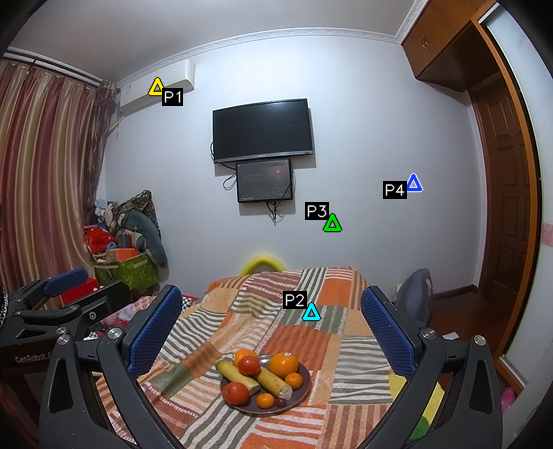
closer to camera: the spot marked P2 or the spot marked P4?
spot marked P2
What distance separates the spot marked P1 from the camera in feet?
4.6
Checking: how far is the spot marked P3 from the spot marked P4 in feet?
2.5
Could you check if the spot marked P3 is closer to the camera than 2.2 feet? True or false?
false
